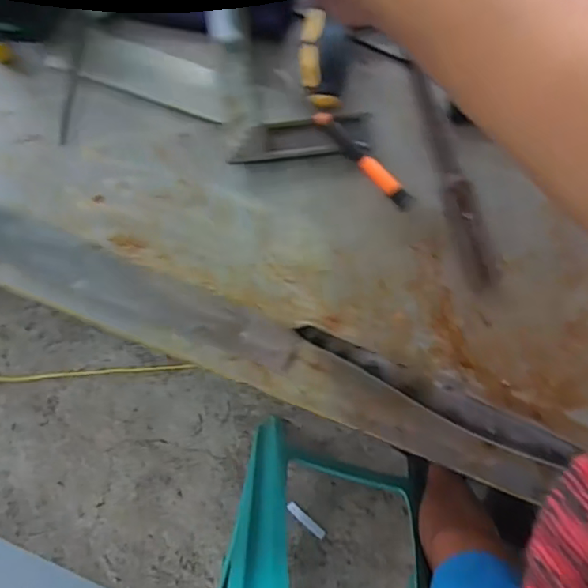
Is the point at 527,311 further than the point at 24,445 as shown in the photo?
No

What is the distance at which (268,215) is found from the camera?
442mm

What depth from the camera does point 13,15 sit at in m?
0.44

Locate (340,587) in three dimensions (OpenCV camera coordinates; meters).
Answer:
(0.102, 0.645, 1.209)

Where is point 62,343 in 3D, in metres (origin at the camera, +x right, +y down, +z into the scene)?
(-0.525, 0.112, 1.246)

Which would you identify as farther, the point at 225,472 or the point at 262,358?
the point at 225,472

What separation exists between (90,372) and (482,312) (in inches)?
40.67

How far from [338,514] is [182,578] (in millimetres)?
380

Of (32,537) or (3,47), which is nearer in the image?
(3,47)

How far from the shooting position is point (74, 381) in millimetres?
1250

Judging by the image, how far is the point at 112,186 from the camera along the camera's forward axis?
446 mm

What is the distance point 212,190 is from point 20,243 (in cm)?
16.1

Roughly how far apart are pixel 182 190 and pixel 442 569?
0.53m

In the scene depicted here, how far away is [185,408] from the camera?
1.23 m

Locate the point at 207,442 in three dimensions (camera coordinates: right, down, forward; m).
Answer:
(-0.193, 0.330, 1.225)

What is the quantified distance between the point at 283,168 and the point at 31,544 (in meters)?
1.22

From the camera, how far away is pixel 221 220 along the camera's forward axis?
447 mm

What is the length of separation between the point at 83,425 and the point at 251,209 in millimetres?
994

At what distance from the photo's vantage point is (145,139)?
447mm

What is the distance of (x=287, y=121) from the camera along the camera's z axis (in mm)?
428

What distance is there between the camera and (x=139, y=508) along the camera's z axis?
1256mm
